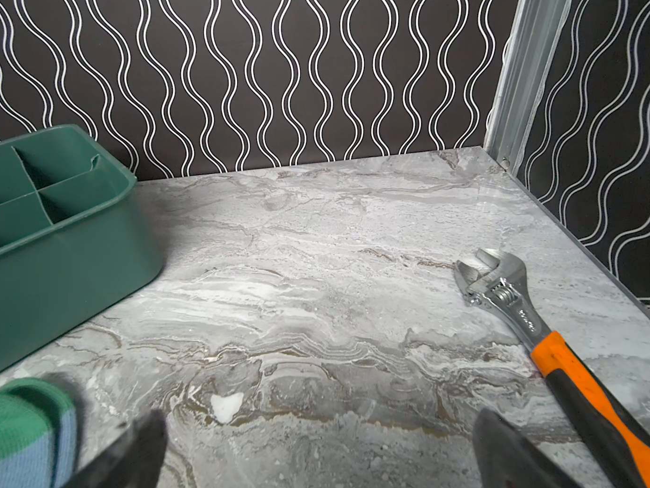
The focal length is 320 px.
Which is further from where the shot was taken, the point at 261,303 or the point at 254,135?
the point at 254,135

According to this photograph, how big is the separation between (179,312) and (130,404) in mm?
72

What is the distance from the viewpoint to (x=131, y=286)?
27.0 centimetres

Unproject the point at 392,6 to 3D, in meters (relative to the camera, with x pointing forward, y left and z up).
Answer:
(0.377, -0.080, 0.260)

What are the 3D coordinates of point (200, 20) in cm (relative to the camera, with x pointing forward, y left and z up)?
(37.5, 14.7, 24.6)

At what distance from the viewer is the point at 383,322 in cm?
23.3

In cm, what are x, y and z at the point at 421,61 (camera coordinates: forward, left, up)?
(41.0, -12.4, 21.7)

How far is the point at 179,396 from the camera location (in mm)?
203

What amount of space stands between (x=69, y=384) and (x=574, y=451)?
0.31m

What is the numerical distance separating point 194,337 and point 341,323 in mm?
111

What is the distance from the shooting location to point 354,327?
0.23 meters

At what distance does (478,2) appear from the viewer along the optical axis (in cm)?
37.9

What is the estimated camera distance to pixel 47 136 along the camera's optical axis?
0.35 meters

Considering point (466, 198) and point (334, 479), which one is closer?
point (334, 479)

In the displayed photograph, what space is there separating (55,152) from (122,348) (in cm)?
26.0

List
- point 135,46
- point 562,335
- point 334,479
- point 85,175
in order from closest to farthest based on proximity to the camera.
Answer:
point 334,479 → point 562,335 → point 85,175 → point 135,46

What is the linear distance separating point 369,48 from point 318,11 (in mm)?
72

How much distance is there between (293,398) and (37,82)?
19.47 inches

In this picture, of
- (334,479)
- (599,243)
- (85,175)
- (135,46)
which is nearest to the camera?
(334,479)

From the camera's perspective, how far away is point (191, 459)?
6.89 inches

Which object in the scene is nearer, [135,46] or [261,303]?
[261,303]

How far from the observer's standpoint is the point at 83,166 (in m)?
0.36

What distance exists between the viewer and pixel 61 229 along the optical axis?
0.695 feet
